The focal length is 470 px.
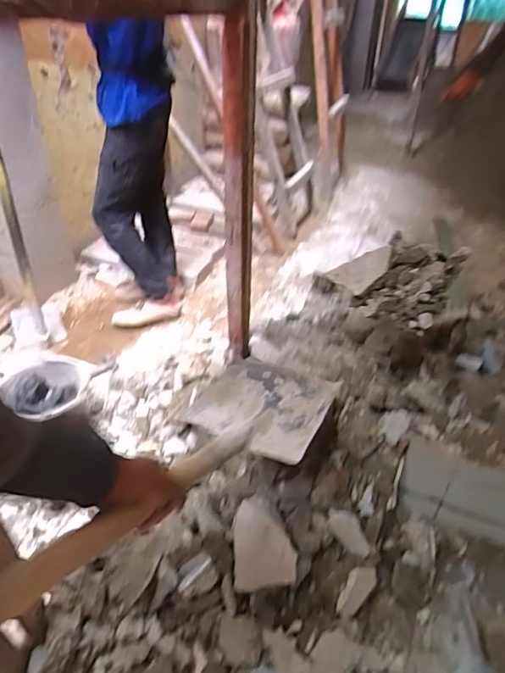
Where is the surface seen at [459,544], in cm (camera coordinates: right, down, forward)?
(47.9, 48.1, 109.0)

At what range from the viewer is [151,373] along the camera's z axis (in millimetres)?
1546

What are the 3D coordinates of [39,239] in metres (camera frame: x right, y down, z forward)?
(-0.784, -0.357, 1.733)

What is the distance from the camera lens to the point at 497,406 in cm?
120.4

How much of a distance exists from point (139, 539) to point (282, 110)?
89.50 inches

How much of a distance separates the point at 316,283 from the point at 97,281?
0.93 m

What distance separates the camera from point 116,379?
1535 mm

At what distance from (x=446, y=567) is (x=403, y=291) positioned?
24.70 inches

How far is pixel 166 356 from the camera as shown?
1623mm

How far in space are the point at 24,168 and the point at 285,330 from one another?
3.501ft

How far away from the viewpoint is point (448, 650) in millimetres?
927

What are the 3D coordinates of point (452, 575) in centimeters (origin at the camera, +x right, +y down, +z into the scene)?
(44.3, 52.9, 104.5)

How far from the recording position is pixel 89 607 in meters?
0.91

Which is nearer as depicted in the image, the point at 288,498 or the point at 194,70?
the point at 288,498

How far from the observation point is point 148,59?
1454mm

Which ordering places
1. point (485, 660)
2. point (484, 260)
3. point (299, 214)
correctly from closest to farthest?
point (485, 660)
point (484, 260)
point (299, 214)

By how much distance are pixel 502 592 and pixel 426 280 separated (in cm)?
69.3

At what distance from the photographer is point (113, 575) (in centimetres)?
93.9

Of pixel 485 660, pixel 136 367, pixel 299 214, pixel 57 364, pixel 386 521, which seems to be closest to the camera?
pixel 485 660

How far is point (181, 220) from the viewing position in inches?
90.62

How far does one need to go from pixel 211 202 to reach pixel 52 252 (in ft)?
3.19

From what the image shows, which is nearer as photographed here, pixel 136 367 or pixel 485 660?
pixel 485 660

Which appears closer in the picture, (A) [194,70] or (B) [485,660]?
(B) [485,660]
